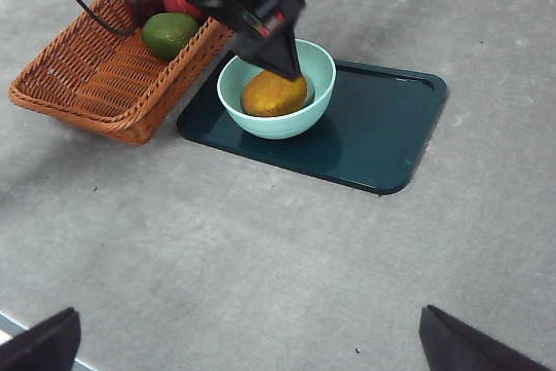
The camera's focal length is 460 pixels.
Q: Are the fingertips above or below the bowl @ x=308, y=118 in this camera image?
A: The fingertips appear below the bowl @ x=308, y=118 in the camera image.
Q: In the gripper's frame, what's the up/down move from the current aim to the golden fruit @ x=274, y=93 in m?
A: Roughly 0.014 m up.
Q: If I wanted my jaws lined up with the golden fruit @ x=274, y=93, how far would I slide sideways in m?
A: 0.025 m to the right, roughly.
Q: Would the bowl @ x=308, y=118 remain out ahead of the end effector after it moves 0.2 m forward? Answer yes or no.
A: Yes
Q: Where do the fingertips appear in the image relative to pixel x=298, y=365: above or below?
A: The fingertips appear above pixel x=298, y=365 in the image.
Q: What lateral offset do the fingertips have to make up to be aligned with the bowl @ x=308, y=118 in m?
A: Approximately 0.057 m to the right.
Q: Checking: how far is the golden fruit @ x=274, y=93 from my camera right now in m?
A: 0.461 m or so.
